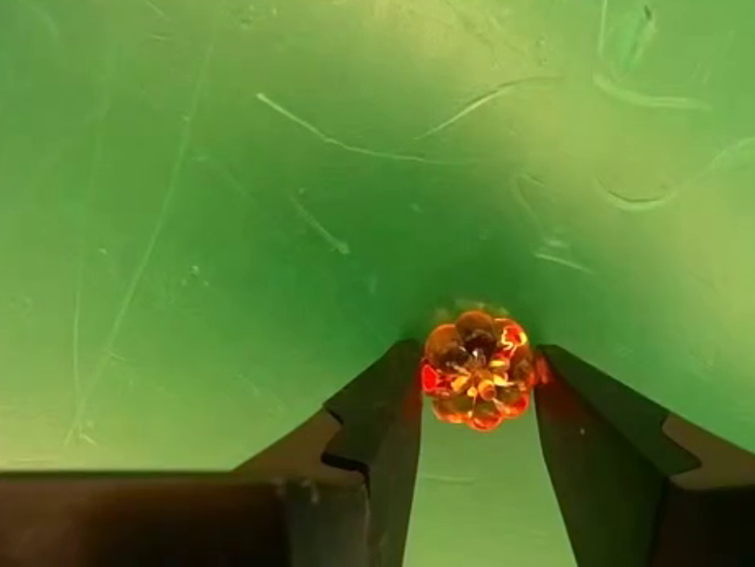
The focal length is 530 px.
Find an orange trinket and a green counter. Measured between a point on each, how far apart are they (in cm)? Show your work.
Orange trinket: pixel (478, 370), depth: about 9.6 cm
Green counter: pixel (147, 175), depth: about 8.8 cm
Offset across the image: about 6.5 cm
Depth offset = 9.6 - 8.8 = 0.8 cm
Distance = sqrt(offset across the image^2 + depth offset^2) = sqrt(6.5^2 + 0.8^2) = 6.5 cm
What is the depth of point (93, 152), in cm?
8.6
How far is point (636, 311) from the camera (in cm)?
9.8
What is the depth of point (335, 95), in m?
0.086
